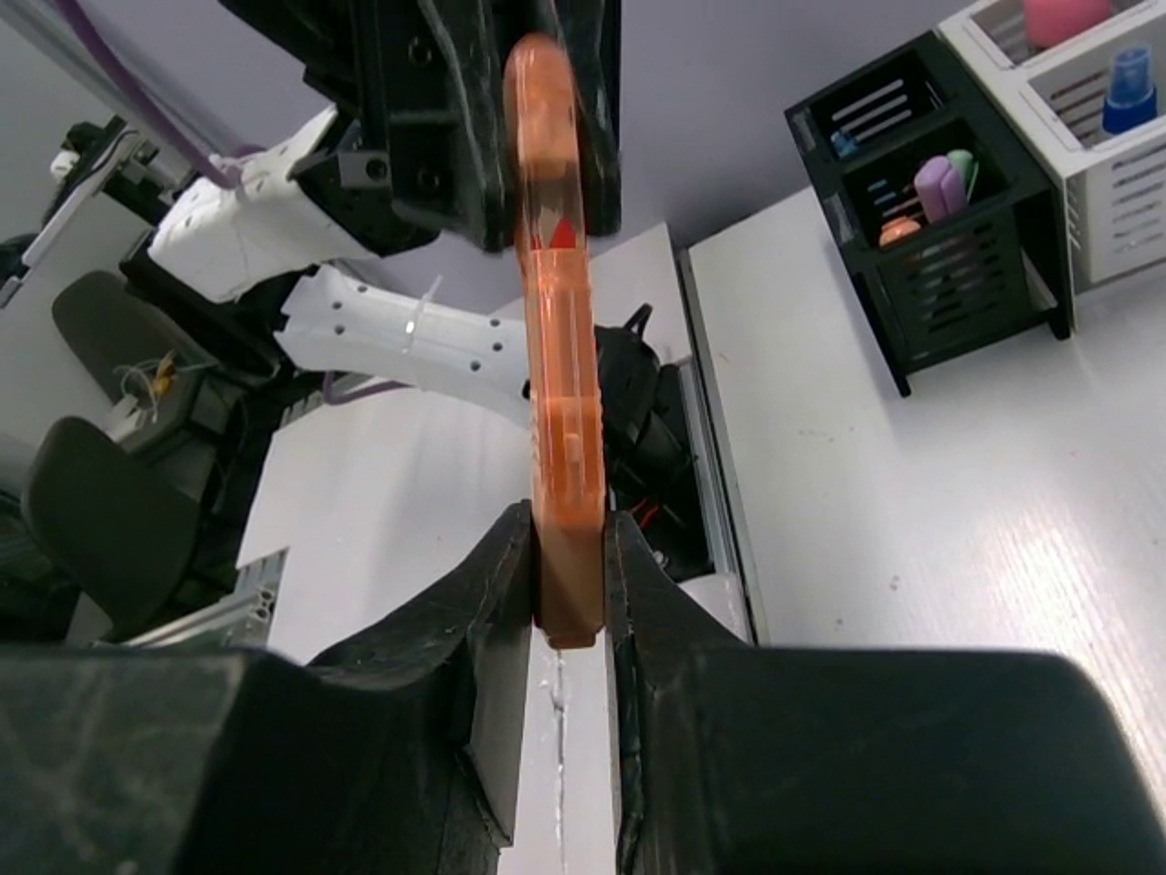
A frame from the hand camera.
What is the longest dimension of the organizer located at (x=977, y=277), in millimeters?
209 mm.
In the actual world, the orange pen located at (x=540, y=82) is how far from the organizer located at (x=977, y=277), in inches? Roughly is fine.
15 in.
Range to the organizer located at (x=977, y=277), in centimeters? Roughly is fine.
43 cm.
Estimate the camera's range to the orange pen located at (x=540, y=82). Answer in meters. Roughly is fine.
0.12 m.
